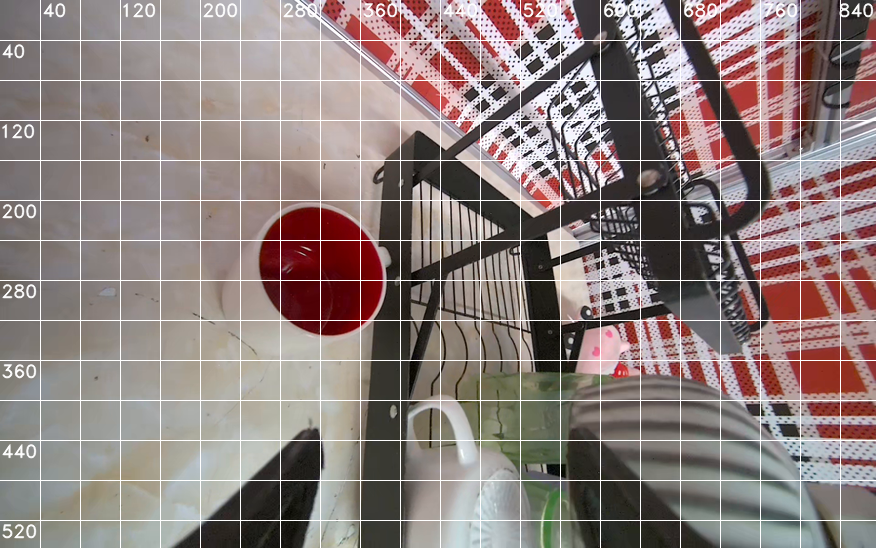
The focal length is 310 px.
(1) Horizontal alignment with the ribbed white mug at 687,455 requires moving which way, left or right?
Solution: right
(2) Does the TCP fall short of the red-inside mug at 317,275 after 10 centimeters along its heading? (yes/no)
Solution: Yes
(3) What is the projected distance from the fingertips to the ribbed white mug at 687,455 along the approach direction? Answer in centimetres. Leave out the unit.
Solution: 0.8
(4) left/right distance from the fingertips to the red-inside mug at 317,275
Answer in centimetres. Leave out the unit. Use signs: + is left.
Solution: 10.5
